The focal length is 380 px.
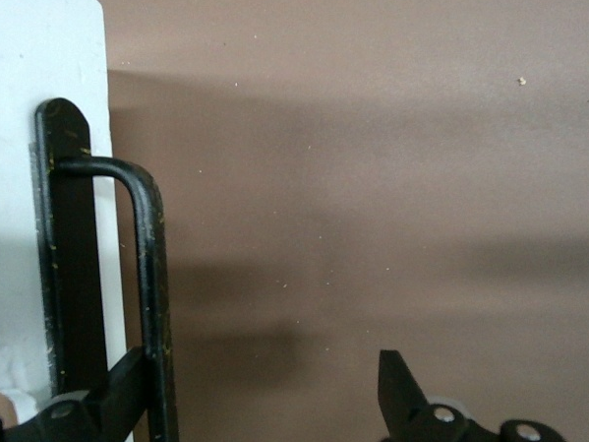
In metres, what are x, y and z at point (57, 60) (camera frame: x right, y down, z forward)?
(-0.098, -0.066, 0.156)

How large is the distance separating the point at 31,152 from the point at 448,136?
256 millimetres

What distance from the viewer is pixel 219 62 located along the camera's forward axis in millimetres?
286

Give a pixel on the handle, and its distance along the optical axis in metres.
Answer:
[147, 272], 0.134 metres

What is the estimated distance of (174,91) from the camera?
28.9 centimetres

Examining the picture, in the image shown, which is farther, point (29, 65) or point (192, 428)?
point (192, 428)

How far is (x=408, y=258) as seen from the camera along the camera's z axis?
28.5cm

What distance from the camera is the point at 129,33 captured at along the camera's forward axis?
0.288 meters

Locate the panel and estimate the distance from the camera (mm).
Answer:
(22, 134), 137 mm

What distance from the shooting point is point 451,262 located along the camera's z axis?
284mm

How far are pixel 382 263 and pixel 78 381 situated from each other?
0.209 meters

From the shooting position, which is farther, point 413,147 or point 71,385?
point 413,147

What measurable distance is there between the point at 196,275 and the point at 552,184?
27.3 centimetres

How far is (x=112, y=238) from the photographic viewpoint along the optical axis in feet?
0.602

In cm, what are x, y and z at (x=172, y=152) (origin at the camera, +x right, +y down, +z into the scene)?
(-9.3, -5.3, 29.1)

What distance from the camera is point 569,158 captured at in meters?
0.277

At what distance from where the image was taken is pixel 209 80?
28.7cm

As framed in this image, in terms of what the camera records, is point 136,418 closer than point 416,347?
Yes

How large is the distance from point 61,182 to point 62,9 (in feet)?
0.258
